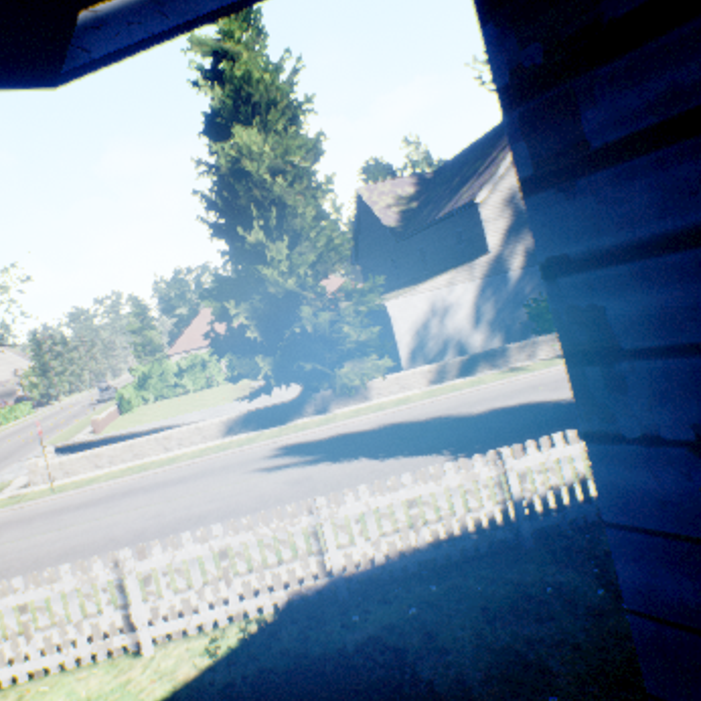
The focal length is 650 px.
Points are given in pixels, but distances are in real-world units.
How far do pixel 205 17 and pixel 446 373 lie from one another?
77.9 feet

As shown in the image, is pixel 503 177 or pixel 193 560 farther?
pixel 503 177

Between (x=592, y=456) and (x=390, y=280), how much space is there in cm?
4155

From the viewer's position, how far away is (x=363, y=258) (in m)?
47.4

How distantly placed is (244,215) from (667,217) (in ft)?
75.4

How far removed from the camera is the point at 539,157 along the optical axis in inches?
69.0

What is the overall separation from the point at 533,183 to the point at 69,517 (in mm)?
16906

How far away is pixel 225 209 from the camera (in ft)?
77.2

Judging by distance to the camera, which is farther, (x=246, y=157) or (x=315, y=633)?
(x=246, y=157)

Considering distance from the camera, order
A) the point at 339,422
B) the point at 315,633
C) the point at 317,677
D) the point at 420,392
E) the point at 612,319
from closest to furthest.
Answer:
the point at 612,319
the point at 317,677
the point at 315,633
the point at 339,422
the point at 420,392

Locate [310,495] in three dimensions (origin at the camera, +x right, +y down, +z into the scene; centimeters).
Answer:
(-92, 296, 1360)

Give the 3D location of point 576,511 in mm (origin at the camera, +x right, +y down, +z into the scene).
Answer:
(2837, 2071, 9211)

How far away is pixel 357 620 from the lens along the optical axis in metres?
7.80

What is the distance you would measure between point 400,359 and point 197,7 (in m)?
26.9

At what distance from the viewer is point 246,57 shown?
23.3 meters

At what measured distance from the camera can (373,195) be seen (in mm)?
42714

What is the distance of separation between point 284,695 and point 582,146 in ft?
20.3

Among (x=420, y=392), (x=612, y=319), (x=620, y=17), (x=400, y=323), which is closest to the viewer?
(x=620, y=17)

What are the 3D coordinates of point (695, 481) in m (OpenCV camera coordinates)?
(0.77, 0.29, 1.65)

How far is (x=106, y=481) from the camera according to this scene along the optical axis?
19.6 metres

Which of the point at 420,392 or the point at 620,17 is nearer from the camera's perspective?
the point at 620,17

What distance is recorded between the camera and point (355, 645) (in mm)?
7258

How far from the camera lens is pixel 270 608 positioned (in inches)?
325
